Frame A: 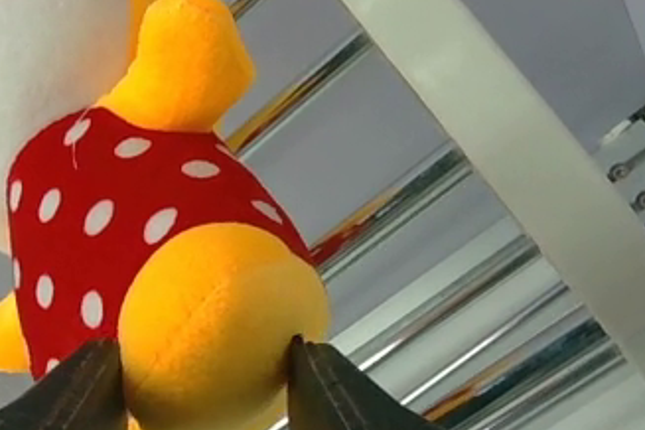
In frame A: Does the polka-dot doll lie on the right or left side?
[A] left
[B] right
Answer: [A] left
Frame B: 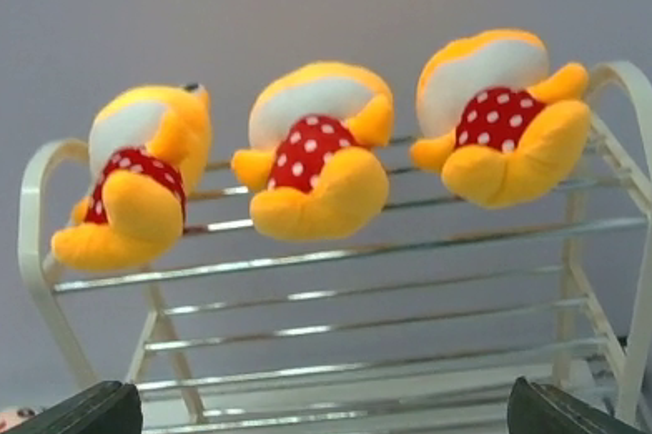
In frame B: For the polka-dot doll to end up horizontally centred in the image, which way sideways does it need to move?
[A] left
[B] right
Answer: [A] left
